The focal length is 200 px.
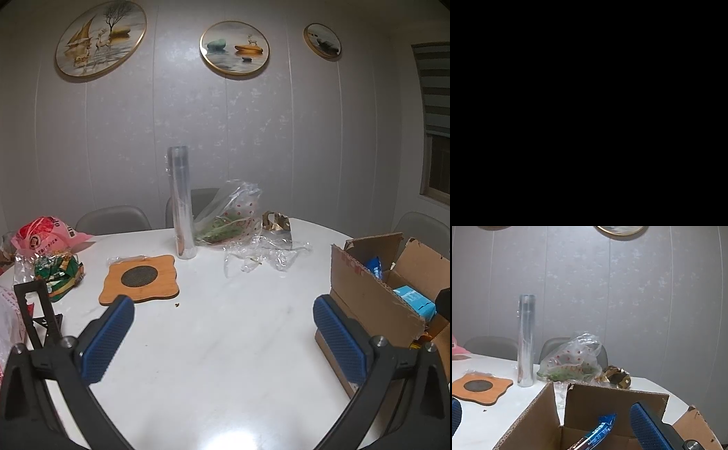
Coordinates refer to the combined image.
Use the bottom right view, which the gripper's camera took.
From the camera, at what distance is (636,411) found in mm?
108

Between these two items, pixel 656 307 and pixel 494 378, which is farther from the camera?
pixel 656 307

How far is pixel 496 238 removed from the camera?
1158mm

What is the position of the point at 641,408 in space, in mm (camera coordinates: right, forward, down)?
(30, 105, 38)

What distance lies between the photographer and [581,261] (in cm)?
116.5

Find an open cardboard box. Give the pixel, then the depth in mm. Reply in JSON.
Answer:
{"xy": [531, 434], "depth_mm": 167}

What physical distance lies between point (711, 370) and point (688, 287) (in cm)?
57.3

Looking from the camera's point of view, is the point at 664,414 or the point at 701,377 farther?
the point at 701,377

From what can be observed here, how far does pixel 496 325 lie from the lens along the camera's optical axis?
1256 mm

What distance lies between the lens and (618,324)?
1.212 metres

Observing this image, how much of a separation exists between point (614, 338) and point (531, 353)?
700mm

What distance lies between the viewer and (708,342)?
1180mm

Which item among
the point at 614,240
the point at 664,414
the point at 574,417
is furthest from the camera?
the point at 614,240

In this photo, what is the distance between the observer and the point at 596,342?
64.1cm

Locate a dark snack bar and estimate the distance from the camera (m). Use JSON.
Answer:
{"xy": [586, 441], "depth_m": 0.201}

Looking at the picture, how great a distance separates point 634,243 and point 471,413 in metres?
1.194

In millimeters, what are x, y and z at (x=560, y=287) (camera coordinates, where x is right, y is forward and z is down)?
(-173, 1198, -310)

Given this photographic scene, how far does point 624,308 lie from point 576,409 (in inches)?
39.72

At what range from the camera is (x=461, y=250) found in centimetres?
118.1
